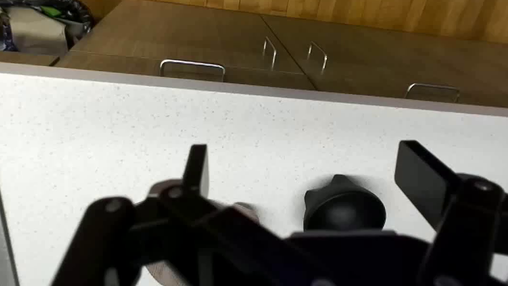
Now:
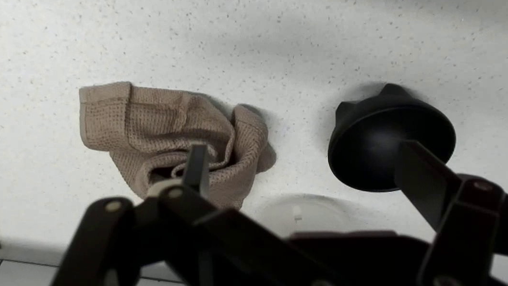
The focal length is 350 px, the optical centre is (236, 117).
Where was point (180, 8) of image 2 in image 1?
[190, 146]
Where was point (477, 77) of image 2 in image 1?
[392, 162]
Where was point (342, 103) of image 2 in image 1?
[307, 191]
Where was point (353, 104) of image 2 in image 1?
[315, 191]
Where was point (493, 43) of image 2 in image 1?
[395, 140]
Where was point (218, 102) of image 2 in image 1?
[220, 203]
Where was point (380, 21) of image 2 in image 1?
[321, 138]
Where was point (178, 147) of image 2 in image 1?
hidden
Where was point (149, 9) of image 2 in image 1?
[169, 150]
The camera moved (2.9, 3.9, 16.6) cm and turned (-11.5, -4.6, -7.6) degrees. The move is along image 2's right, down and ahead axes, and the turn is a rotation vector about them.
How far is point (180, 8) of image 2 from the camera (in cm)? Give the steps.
In image 1: (190, 146)
Lens distortion: small
With the camera's turn undone = (190, 146) rotated by (11.5, 4.6, 7.6) degrees = (219, 71)
Shift in y = 71 - 8 = 63 px
Pixels from centre = 71 - 117 = -46 px
Depth = (focal length * move down - pixels from centre * move ahead) / shift = (350 * 3.9 - (-46) * 16.6) / 63 = (1365 - (-763.6)) / 63 = 2128.6 / 63 = 33.8 cm
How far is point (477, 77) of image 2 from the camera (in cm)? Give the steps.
In image 1: (392, 162)
Lens distortion: small
With the camera's turn undone = (392, 162) rotated by (11.5, 4.6, 7.6) degrees = (422, 115)
Shift in x = 422 - 477 = -55 px
Pixels from centre = 422 - 236 = 186 px
Depth = (focal length * move right - pixels from centre * move ahead) / shift = (350 * 2.9 - 186 * 16.6) / (-55) = (1015 - 3087.6) / (-55) = -2072.6 / (-55) = 37.7 cm
